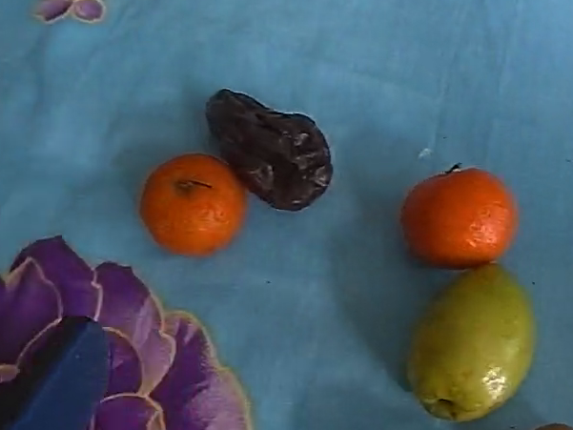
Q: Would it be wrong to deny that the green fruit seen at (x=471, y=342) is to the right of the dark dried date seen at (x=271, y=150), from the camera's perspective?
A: yes
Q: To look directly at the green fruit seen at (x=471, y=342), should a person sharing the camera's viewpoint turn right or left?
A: right
